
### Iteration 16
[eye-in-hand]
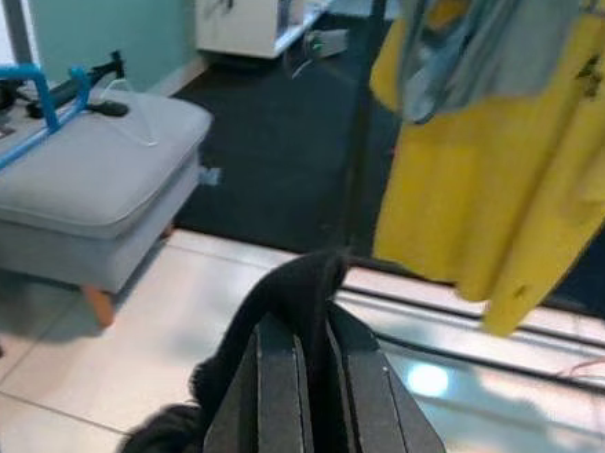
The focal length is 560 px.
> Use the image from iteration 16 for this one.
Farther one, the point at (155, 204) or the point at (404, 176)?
the point at (155, 204)

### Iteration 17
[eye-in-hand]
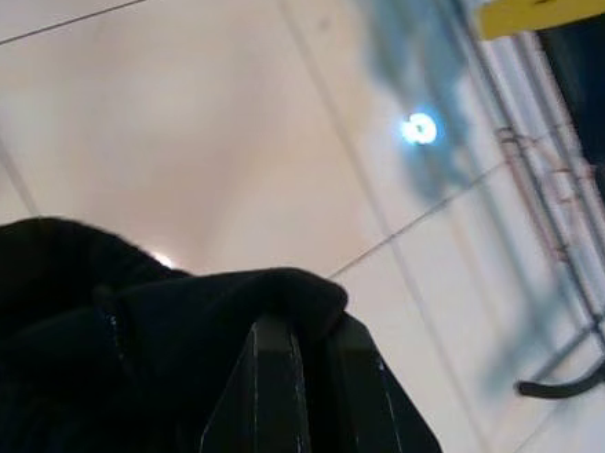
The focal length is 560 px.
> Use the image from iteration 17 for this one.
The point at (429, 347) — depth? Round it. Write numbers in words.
one hundred centimetres
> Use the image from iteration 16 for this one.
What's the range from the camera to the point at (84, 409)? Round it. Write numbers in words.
ninety-one centimetres
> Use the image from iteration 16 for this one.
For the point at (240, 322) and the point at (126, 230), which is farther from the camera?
the point at (126, 230)
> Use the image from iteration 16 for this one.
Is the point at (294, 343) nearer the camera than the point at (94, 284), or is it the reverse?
the point at (294, 343)
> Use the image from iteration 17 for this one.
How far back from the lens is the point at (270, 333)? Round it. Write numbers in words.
eight centimetres
